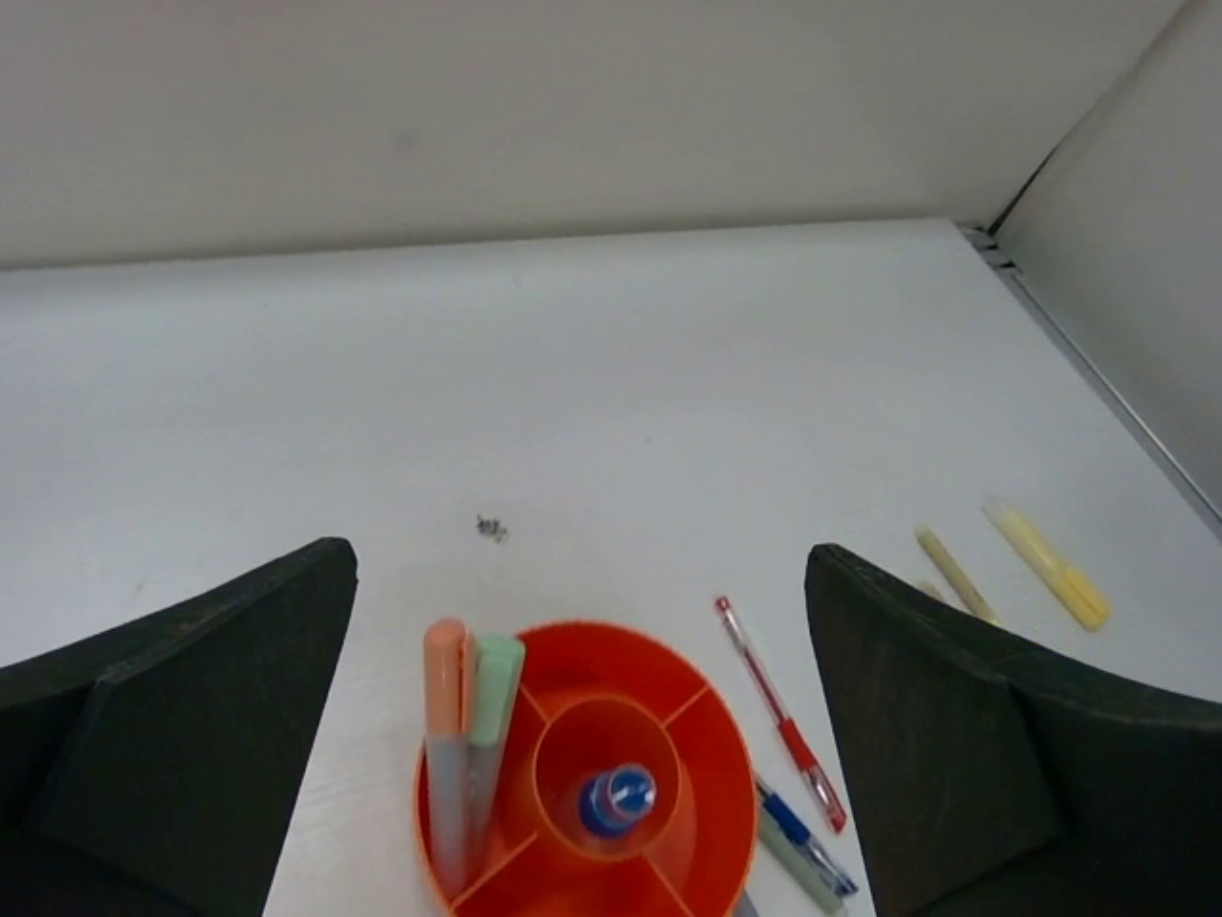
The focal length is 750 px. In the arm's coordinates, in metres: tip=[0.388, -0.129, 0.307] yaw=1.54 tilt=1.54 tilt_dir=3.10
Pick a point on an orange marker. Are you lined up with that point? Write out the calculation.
Orange marker: at (445, 746)
Going straight down, the gripper lands at: (466, 795)
Error right in the image: about -0.011 m
Error up in the image: about 0.015 m
Image right, in the arm's axes = (cos(yaw), sin(yaw)) = (cos(1.54), sin(1.54)) = (0.031, 1.000)
Image up, in the arm's axes = (-sin(yaw), cos(yaw)) = (-1.000, 0.031)
Move = error right * image right + error up * image up = -0.011 * (0.031, 1.000) + 0.015 * (-1.000, 0.031) = (-0.015, -0.011) m
Goal = tip + move = (0.388, -0.129) + (-0.015, -0.011) = (0.373, -0.140) m
Length of the move = sqrt((-0.015)^2 + (-0.011)^2) = 0.019 m
Lined up (within 0.02 m)? 0.019 < 0.02, so yes
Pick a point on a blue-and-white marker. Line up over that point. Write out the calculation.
Blue-and-white marker: at (615, 801)
Going straight down, the gripper lands at: (466, 795)
Error right in the image: about 0.045 m
Error up in the image: about -0.013 m
Image right, in the arm's axes = (cos(yaw), sin(yaw)) = (cos(1.54), sin(1.54)) = (0.031, 1.000)
Image up, in the arm's axes = (-sin(yaw), cos(yaw)) = (-1.000, 0.031)
Move = error right * image right + error up * image up = 0.045 * (0.031, 1.000) + (-0.013) * (-1.000, 0.031) = (0.014, 0.045) m
Goal = tip + move = (0.388, -0.129) + (0.014, 0.045) = (0.402, -0.084) m
Length of the move = sqrt(0.014^2 + 0.045^2) = 0.047 m
Lined up before the move (within 0.02 m)? 0.047 >= 0.02, so no
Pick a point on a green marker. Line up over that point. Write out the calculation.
Green marker: at (493, 717)
Going straight down, the gripper lands at: (466, 795)
Error right in the image: about 0.006 m
Error up in the image: about 0.030 m
Image right, in the arm's axes = (cos(yaw), sin(yaw)) = (cos(1.54), sin(1.54)) = (0.031, 1.000)
Image up, in the arm's axes = (-sin(yaw), cos(yaw)) = (-1.000, 0.031)
Move = error right * image right + error up * image up = 0.006 * (0.031, 1.000) + 0.030 * (-1.000, 0.031) = (-0.030, 0.007) m
Goal = tip + move = (0.388, -0.129) + (-0.030, 0.007) = (0.358, -0.122) m
Length of the move = sqrt((-0.030)^2 + 0.007^2) = 0.031 m
Lined up before the move (within 0.02 m)? 0.031 >= 0.02, so no
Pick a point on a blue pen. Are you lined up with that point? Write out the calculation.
Blue pen: at (812, 851)
Going straight down, the gripper lands at: (466, 795)
Error right in the image: about 0.198 m
Error up in the image: about 0.004 m
Image right, in the arm's axes = (cos(yaw), sin(yaw)) = (cos(1.54), sin(1.54)) = (0.031, 1.000)
Image up, in the arm's axes = (-sin(yaw), cos(yaw)) = (-1.000, 0.031)
Move = error right * image right + error up * image up = 0.198 * (0.031, 1.000) + 0.004 * (-1.000, 0.031) = (0.002, 0.198) m
Goal = tip + move = (0.388, -0.129) + (0.002, 0.198) = (0.390, 0.069) m
Length of the move = sqrt(0.002^2 + 0.198^2) = 0.198 m
Lined up (within 0.02 m)? 0.198 >= 0.02, so no
